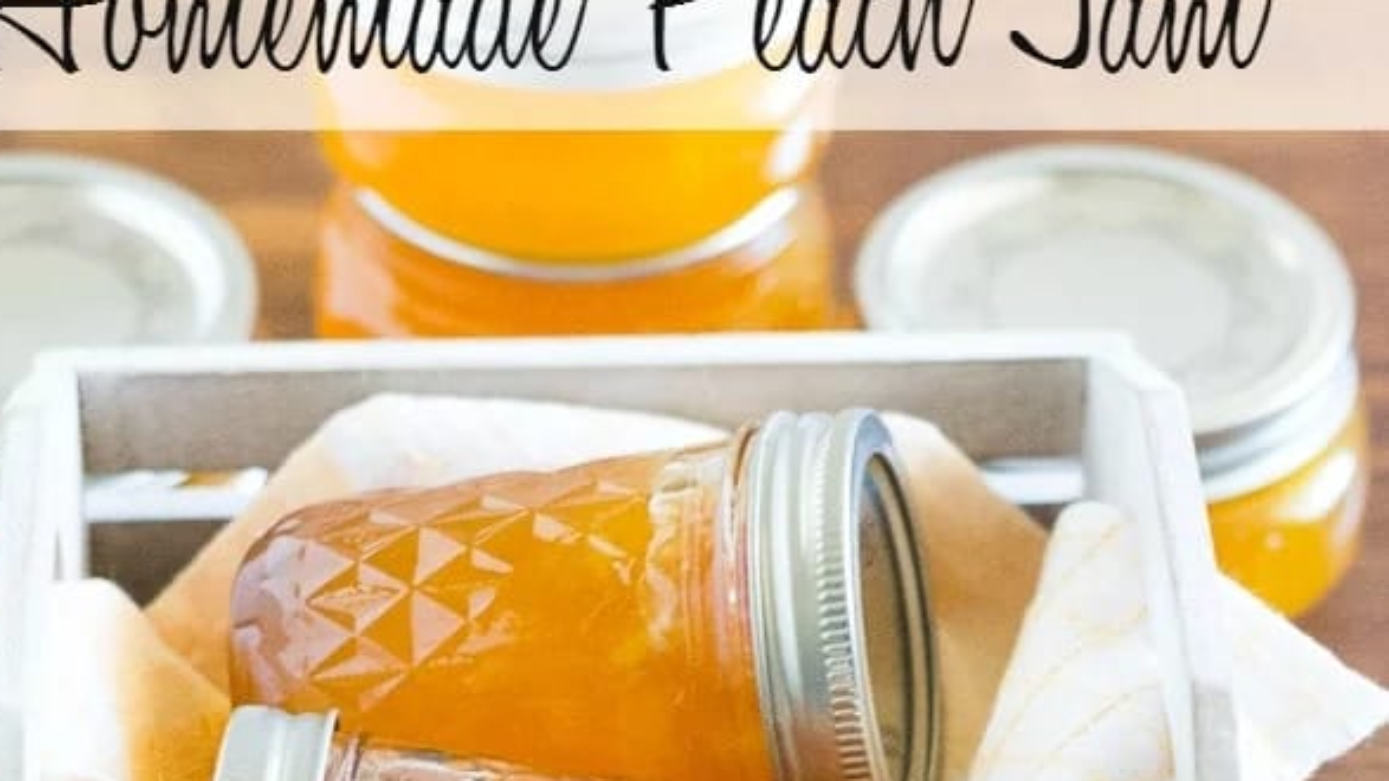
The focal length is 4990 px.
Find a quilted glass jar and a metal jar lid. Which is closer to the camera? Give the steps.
Quilted glass jar: at (628, 623), depth: about 70.6 cm
Metal jar lid: at (1139, 282), depth: about 89.0 cm
Depths: 70.6 < 89.0
Closer to the camera: quilted glass jar
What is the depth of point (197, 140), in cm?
96.6
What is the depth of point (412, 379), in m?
0.757
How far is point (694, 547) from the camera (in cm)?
70.9
